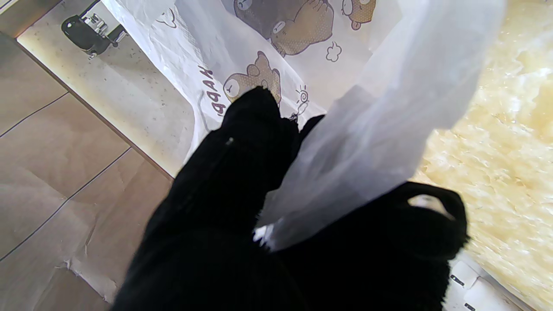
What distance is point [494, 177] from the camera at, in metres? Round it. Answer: 0.32 metres
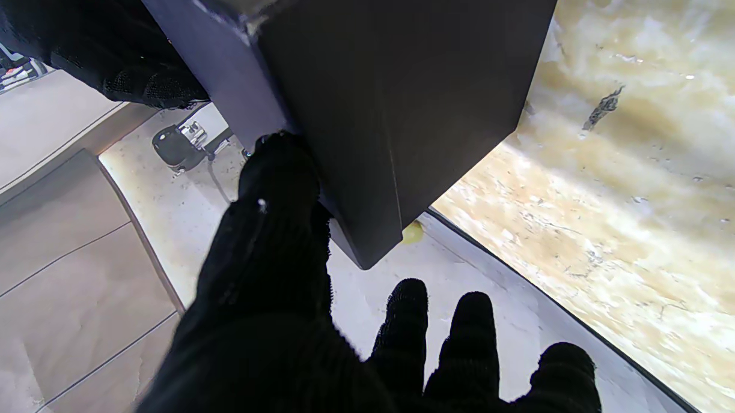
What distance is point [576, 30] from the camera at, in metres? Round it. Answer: 0.17 metres
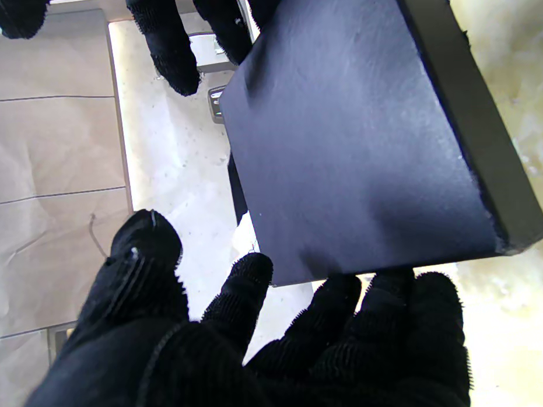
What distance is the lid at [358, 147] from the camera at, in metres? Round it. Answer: 0.14 metres
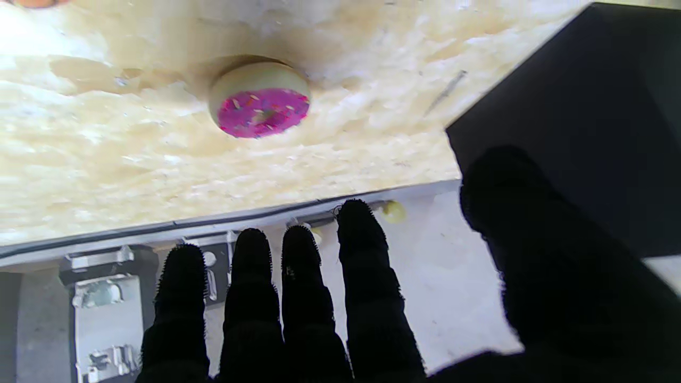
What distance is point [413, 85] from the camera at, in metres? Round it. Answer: 0.21 metres
